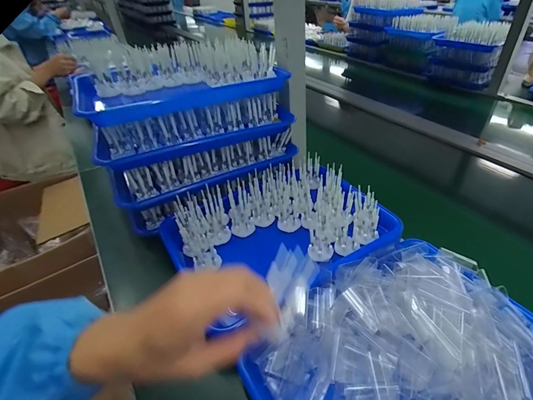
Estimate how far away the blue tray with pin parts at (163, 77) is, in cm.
53.2
